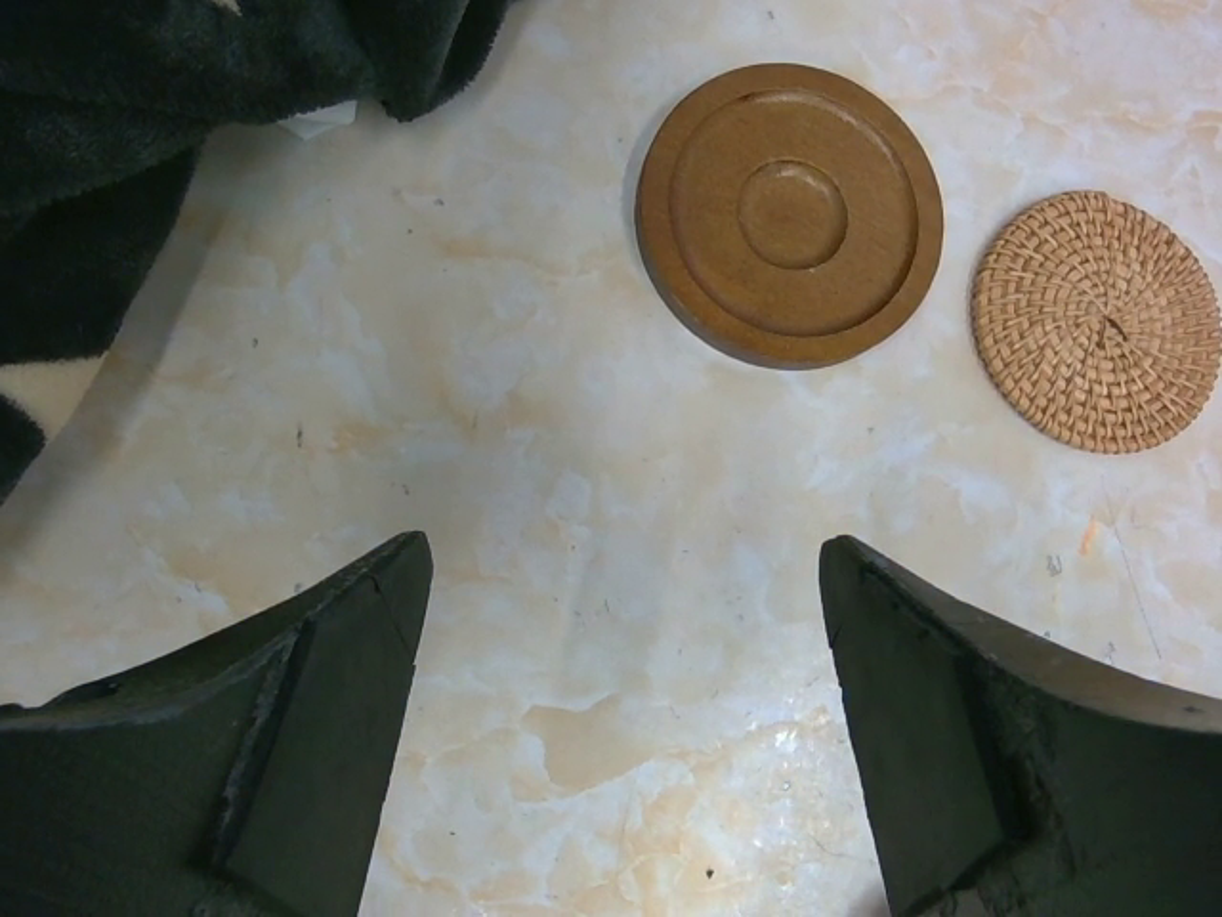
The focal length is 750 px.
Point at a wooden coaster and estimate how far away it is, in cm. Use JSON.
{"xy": [791, 201], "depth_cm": 26.3}
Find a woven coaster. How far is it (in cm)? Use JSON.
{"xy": [1096, 329], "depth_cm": 27.2}
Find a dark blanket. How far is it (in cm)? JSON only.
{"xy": [117, 90], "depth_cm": 14.5}
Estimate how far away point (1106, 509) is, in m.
0.269
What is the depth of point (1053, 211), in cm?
27.6
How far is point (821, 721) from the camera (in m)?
0.248
